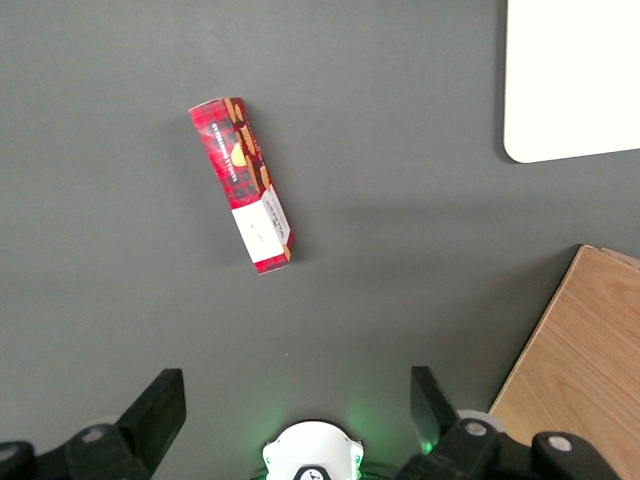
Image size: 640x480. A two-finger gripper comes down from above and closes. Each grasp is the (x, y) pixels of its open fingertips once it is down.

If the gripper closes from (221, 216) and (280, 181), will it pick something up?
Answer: Yes

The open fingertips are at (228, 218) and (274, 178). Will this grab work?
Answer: Yes

